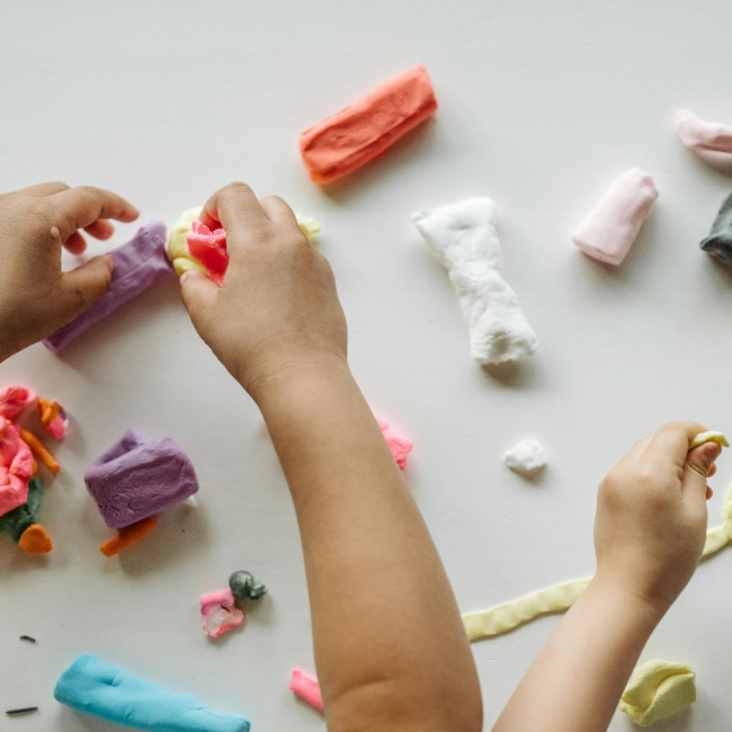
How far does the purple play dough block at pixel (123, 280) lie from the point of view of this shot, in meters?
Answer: I'd estimate 0.439 meters.
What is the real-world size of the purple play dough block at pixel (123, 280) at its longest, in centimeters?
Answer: 7.3 centimeters end to end.
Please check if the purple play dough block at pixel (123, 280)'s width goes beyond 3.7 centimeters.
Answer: nope
